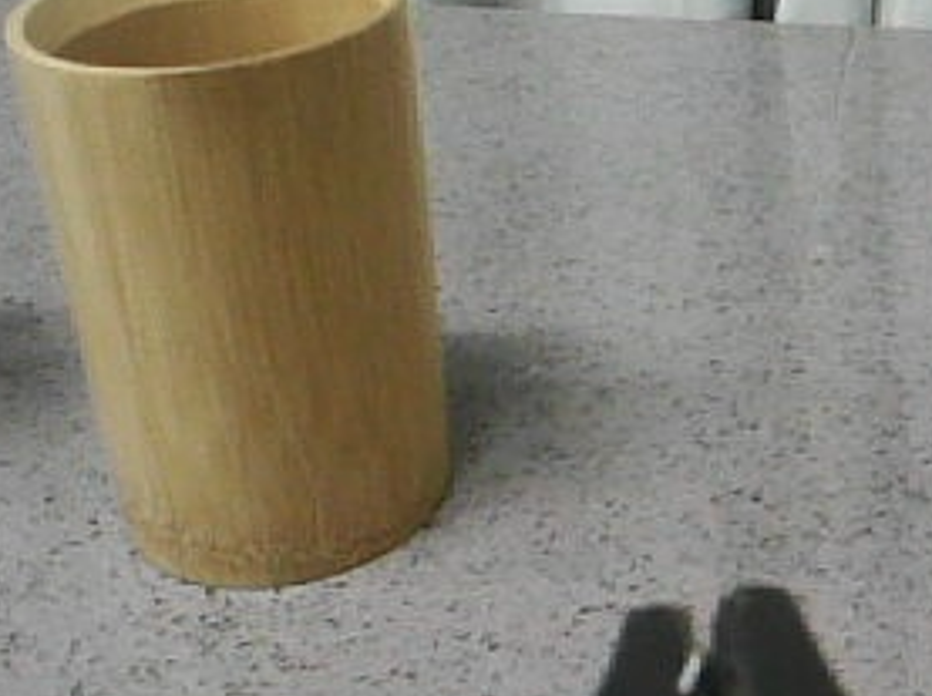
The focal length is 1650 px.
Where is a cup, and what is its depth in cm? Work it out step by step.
Pixel: (220, 92)
Opposite edges: (72, 297), (428, 226)
Size in the image = √((428 − 72)² + (297 − 226)²) = 363 px
True size ≈ 7.7 cm
Depth = focal length × true size ÷ size in the image = 1650 × 7.7 ÷ 363 = 35.0 cm
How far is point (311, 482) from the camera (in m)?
0.370
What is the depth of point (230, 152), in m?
0.327
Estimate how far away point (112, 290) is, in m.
0.350
